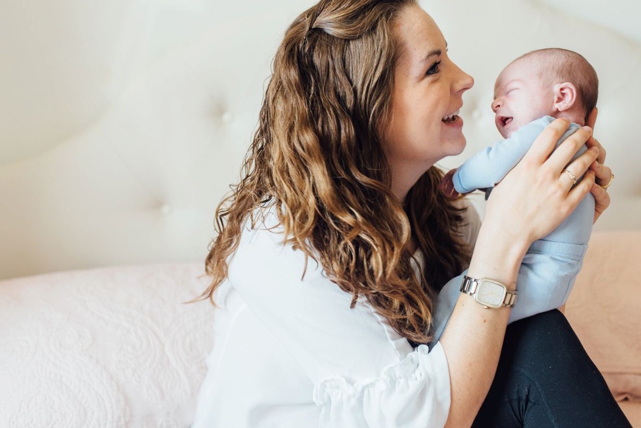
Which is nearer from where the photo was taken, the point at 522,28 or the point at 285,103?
the point at 285,103

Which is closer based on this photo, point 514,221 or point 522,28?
point 514,221

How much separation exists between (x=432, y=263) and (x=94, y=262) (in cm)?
90

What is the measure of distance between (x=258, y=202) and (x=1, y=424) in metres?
0.59

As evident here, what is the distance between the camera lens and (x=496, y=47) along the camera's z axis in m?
1.50

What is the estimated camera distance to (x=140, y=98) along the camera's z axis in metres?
1.47

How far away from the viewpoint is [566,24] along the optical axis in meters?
1.50

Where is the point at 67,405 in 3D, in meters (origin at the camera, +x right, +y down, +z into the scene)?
(-0.45, 0.34, 1.05)

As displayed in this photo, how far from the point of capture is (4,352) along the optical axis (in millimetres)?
1137

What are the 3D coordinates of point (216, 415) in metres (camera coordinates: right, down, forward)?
(-0.17, 0.34, 0.99)

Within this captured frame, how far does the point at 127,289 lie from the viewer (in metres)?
1.29

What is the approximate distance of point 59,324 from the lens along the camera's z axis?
119 centimetres

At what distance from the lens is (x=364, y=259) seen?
0.88 meters

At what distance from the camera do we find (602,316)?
1242 mm

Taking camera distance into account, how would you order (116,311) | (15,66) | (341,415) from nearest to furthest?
(341,415) → (116,311) → (15,66)

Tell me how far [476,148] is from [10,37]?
1212 millimetres

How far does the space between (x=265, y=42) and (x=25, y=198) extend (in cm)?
71

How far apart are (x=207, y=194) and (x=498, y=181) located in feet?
2.68

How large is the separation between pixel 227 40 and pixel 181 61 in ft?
0.42

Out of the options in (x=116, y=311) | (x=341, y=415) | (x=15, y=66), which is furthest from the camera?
(x=15, y=66)

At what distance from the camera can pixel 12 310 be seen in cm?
123

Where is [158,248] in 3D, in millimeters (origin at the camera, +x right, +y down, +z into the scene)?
(-426, 90, 1561)
